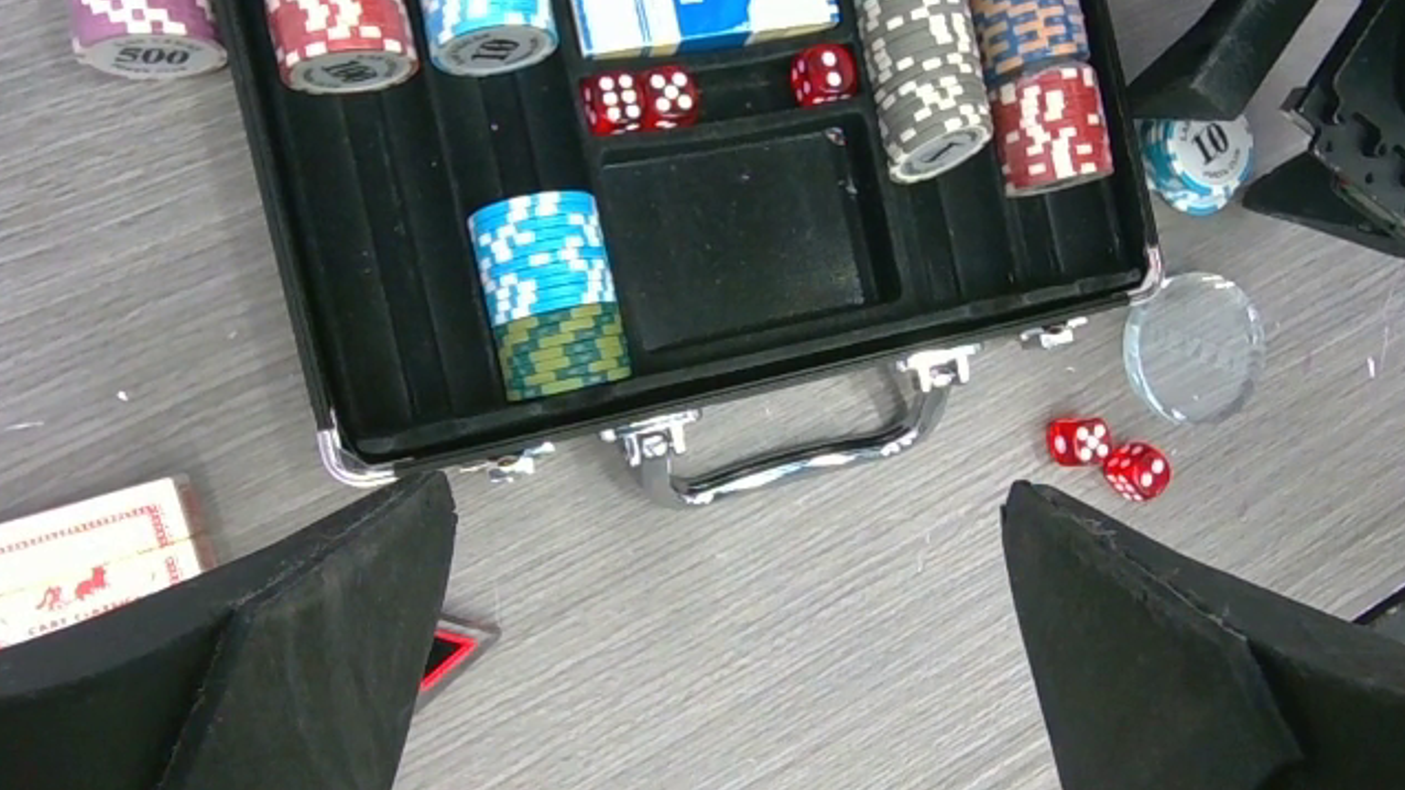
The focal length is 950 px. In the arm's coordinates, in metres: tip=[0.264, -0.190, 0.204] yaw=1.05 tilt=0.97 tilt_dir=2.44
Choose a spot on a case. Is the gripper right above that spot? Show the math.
Case: pixel (802, 269)
Going straight down, the gripper lands at: (590, 469)
Gap right in the image: about 0.074 m
Gap up in the image: about 0.072 m
Image right, in the arm's axes = (cos(yaw), sin(yaw)) = (cos(1.05), sin(1.05)) = (0.498, 0.867)
Image up, in the arm's axes = (-sin(yaw), cos(yaw)) = (-0.867, 0.498)
Move = gap right * image right + gap up * image up = 0.074 * (0.498, 0.867) + 0.072 * (-0.867, 0.498) = (-0.026, 0.100) m
Goal = tip + move = (0.264, -0.190) + (-0.026, 0.100) = (0.238, -0.090) m
Distance to move = sqrt((-0.026)^2 + 0.100^2) = 0.103 m
Lined up (within 0.02 m)? 0.103 >= 0.02, so no
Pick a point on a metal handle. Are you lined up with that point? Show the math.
Metal handle: pixel (939, 368)
Going straight down, the gripper lands at: (590, 469)
Gap right in the image: about 0.117 m
Gap up in the image: about 0.035 m
Image right, in the arm's axes = (cos(yaw), sin(yaw)) = (cos(1.05), sin(1.05)) = (0.498, 0.867)
Image up, in the arm's axes = (-sin(yaw), cos(yaw)) = (-0.867, 0.498)
Move = gap right * image right + gap up * image up = 0.117 * (0.498, 0.867) + 0.035 * (-0.867, 0.498) = (0.028, 0.119) m
Goal = tip + move = (0.264, -0.190) + (0.028, 0.119) = (0.292, -0.071) m
Distance to move = sqrt(0.028^2 + 0.119^2) = 0.122 m
Lined up (within 0.02 m)? 0.122 >= 0.02, so no
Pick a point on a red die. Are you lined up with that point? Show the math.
Red die: pixel (822, 75)
Going straight down, the gripper lands at: (590, 469)
Gap right in the image: about 0.074 m
Gap up in the image: about 0.136 m
Image right, in the arm's axes = (cos(yaw), sin(yaw)) = (cos(1.05), sin(1.05)) = (0.498, 0.867)
Image up, in the arm's axes = (-sin(yaw), cos(yaw)) = (-0.867, 0.498)
Move = gap right * image right + gap up * image up = 0.074 * (0.498, 0.867) + 0.136 * (-0.867, 0.498) = (-0.081, 0.132) m
Goal = tip + move = (0.264, -0.190) + (-0.081, 0.132) = (0.183, -0.058) m
Distance to move = sqrt((-0.081)^2 + 0.132^2) = 0.155 m
Lined up (within 0.02 m)? 0.155 >= 0.02, so no
